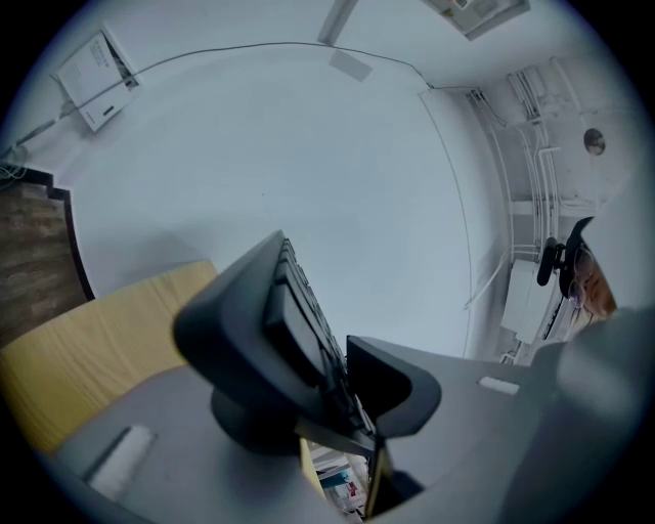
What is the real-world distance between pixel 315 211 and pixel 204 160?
256 mm

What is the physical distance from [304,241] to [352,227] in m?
0.10

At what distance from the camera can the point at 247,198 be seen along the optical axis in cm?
25.4

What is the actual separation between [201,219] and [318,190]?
0.23 m

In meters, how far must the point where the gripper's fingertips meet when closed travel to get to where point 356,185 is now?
0.31

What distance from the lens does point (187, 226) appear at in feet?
0.75

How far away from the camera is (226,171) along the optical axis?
0.24 metres

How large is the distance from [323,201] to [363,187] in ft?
0.33

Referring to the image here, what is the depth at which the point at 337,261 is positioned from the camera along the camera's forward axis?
31.2 centimetres

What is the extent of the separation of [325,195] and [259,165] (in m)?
0.15

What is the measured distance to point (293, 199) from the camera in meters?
0.28

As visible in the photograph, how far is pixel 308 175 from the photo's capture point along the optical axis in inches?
11.35

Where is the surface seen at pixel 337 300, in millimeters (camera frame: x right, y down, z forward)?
(22, 79, 317)

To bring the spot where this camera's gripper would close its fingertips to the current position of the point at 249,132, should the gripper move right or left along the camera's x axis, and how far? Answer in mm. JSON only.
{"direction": "left", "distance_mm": 170}

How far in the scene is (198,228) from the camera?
0.23 metres

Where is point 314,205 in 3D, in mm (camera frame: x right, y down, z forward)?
(-24, -114, 293)

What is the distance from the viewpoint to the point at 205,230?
23.6cm

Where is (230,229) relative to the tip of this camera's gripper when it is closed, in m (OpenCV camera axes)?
(-0.180, -0.113, 0.139)

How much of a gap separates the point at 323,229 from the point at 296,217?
59mm

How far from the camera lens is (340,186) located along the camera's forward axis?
0.30 metres

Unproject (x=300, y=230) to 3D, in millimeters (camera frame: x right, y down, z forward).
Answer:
(-50, -61, 289)
